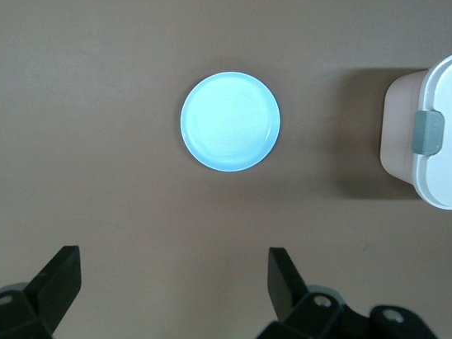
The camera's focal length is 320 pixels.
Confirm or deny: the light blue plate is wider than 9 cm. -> Yes.
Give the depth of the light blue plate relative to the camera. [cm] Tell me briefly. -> Roughly 60.8 cm from the viewpoint.
